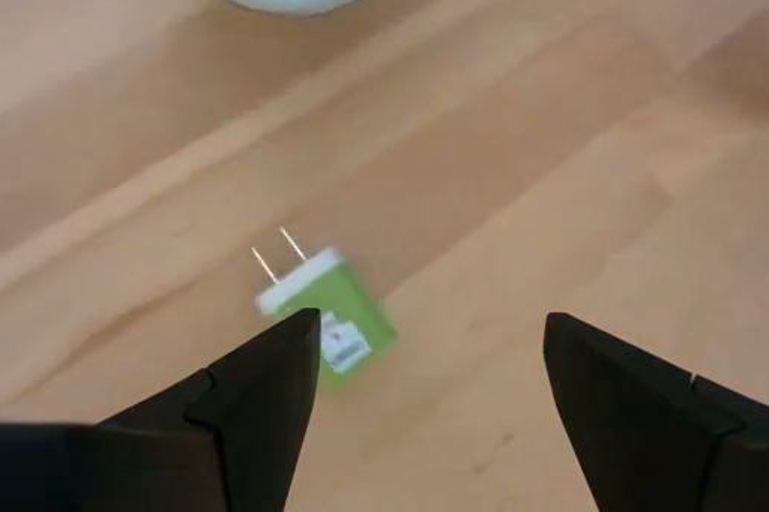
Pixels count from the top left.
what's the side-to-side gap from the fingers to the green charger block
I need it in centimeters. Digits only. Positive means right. -3.2
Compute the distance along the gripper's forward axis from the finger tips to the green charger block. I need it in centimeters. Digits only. 4.5
